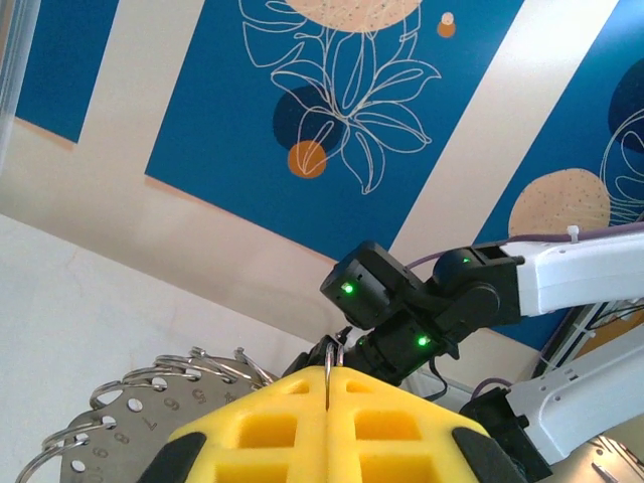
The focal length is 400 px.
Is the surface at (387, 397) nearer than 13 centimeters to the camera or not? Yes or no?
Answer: Yes
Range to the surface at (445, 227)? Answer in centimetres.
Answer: 66.2 centimeters
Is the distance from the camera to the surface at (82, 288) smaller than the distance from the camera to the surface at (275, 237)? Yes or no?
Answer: Yes
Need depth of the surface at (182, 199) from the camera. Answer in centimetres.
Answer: 64.5 centimeters
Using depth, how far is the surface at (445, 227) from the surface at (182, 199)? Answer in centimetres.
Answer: 43.6 centimeters
